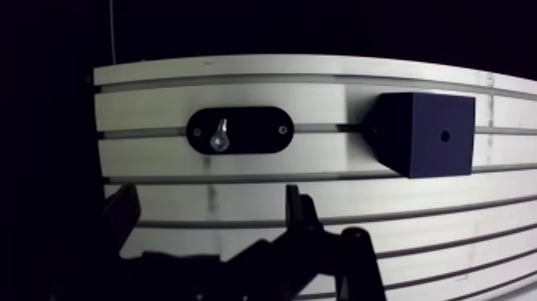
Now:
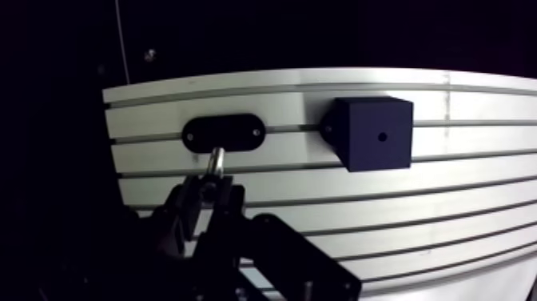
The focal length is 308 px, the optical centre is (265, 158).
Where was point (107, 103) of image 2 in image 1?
[97, 86]
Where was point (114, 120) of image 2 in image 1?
[105, 108]
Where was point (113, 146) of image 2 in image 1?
[100, 142]
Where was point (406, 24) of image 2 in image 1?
[451, 18]
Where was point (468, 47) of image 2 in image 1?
[509, 49]
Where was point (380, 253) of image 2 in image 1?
[416, 280]
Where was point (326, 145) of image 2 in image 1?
[368, 150]
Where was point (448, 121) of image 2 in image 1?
[492, 128]
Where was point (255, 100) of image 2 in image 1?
[282, 90]
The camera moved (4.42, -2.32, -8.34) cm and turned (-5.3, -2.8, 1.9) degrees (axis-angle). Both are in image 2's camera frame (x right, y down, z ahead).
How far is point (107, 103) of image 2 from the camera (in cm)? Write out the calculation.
Same point in image 1: (97, 86)
Lens distortion: too large to triangulate
Estimated depth ≈ 37.7 cm
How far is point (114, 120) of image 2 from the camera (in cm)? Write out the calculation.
Same point in image 1: (105, 108)
Lens distortion: too large to triangulate
Estimated depth ≈ 37.8 cm
